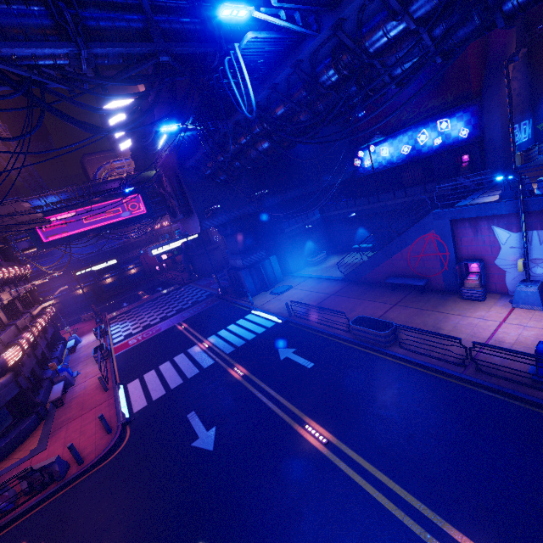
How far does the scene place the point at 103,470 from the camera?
11.2m

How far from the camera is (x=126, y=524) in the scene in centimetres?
873

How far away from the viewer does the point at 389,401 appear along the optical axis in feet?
32.6

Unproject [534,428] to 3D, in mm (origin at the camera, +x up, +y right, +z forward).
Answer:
(-4391, 7326, 7574)

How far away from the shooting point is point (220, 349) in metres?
18.0

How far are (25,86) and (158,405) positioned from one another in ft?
46.5

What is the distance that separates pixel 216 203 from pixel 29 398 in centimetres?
1784

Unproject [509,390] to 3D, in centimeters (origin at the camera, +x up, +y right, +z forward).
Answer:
(-380, 758, 865)

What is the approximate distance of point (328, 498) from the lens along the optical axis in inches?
298

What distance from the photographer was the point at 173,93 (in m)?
25.2

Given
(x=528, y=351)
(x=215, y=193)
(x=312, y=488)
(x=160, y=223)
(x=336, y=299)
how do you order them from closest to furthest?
(x=312, y=488) → (x=528, y=351) → (x=336, y=299) → (x=215, y=193) → (x=160, y=223)

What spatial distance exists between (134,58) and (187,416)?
14.8 metres

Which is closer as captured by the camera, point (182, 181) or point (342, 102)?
point (342, 102)

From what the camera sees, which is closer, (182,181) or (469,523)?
(469,523)

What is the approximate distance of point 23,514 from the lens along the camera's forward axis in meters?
10.4

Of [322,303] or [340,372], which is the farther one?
[322,303]

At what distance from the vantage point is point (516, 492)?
6.42 metres

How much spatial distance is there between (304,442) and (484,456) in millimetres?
5174

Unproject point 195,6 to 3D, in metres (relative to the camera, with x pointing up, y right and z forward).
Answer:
(10.74, -3.08, 11.00)

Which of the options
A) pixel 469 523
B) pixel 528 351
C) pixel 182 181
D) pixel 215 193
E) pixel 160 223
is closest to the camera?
pixel 469 523

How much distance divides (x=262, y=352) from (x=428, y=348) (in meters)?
8.56

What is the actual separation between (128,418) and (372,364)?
12406mm

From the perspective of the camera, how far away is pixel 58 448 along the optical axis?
13.3m
